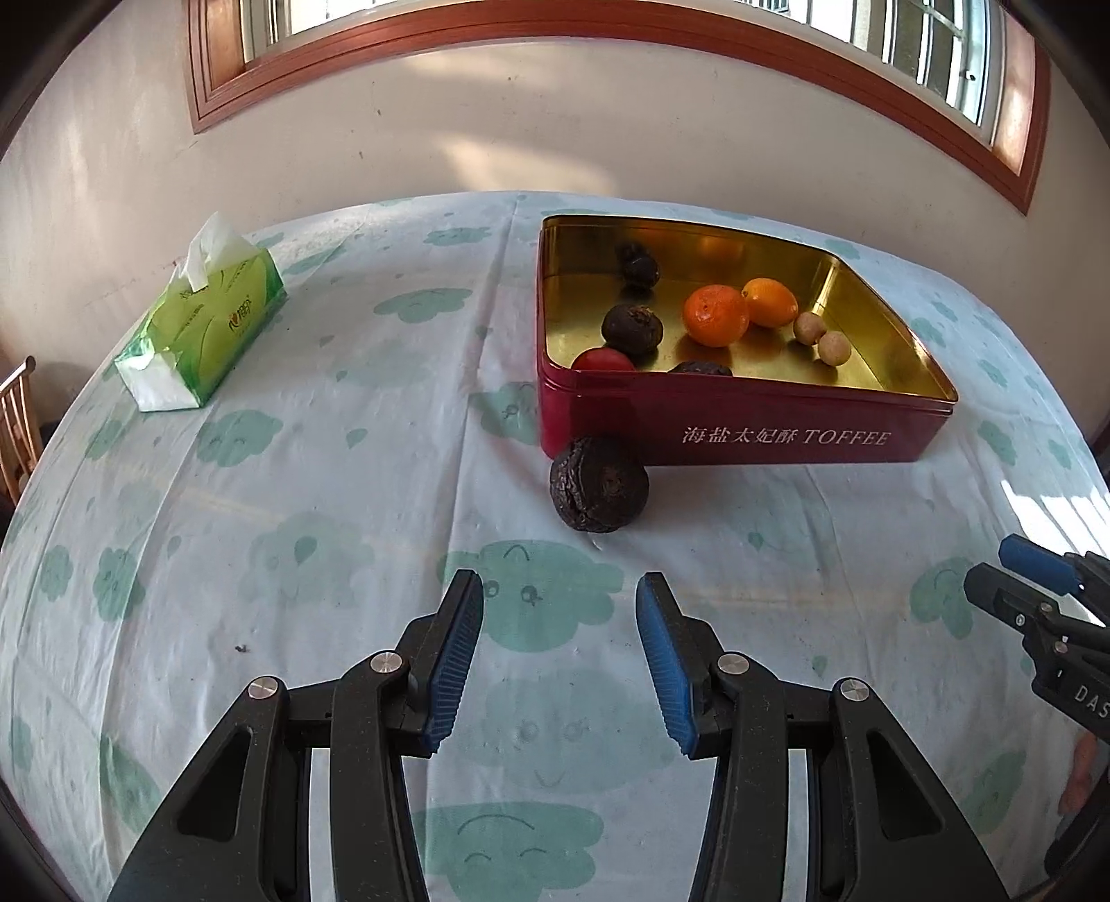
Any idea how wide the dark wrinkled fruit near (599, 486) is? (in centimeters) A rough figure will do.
4
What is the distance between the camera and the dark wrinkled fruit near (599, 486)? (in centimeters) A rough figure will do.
15
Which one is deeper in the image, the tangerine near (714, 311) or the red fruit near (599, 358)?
tangerine
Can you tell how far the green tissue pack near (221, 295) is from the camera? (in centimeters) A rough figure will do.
22
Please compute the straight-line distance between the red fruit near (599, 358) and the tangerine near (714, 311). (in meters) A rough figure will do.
0.09
